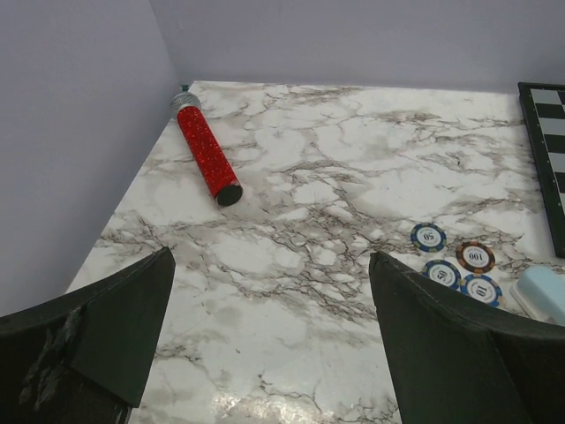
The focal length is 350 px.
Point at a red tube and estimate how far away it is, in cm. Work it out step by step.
Position in the image: (221, 178)
Opposite edges: (193, 155), (217, 143)
Apparent size = √((217 - 193)² + (155 - 143)²) = 27 px
Actual size ≈ 3.7 cm
Distance = focal length · actual size / apparent size = 350 · 3.7 / 27 = 48.0 cm
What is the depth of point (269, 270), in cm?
39.4
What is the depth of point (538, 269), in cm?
32.9
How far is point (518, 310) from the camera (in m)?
0.34
